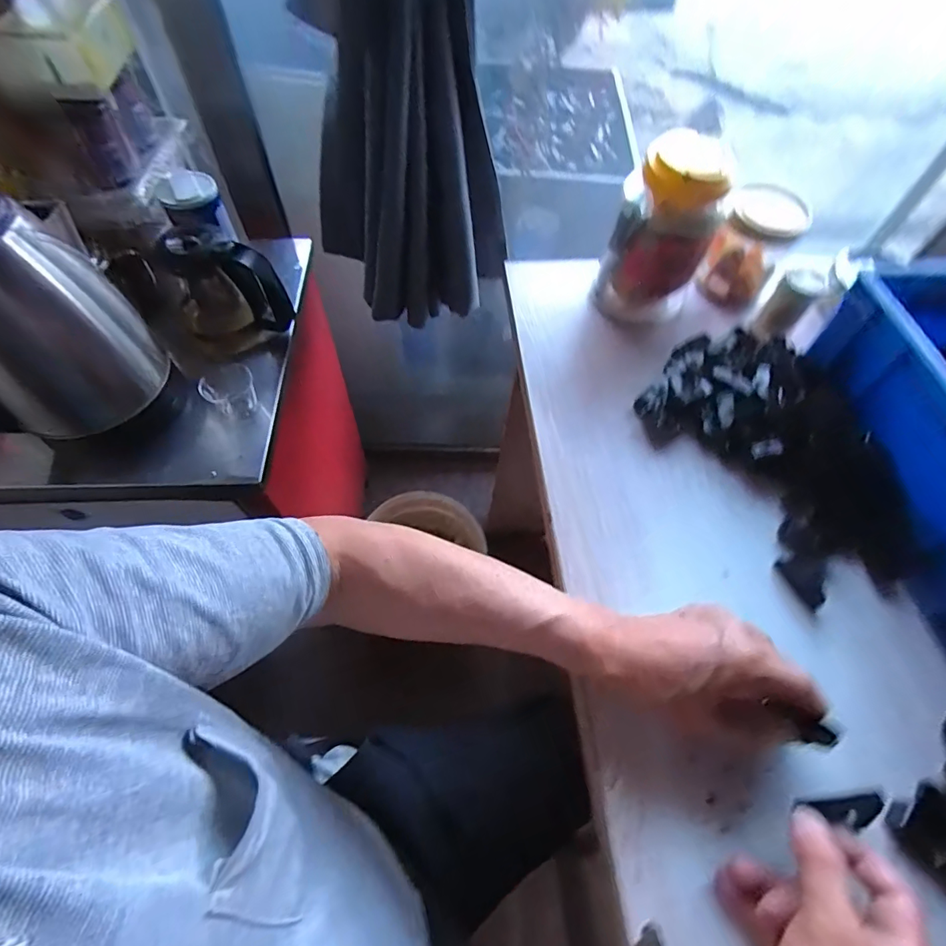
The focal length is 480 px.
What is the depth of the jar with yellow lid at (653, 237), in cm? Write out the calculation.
Edge pixels: (693, 129), (634, 323)
Physical size: about 22.6 cm
Size in pixels = sqrt((693 - 634)^2 + (323 - 129)^2) = 203 px
Depth = focal length * physical size / size in pixels = 480 * 22.6 / 203 = 53.4 cm
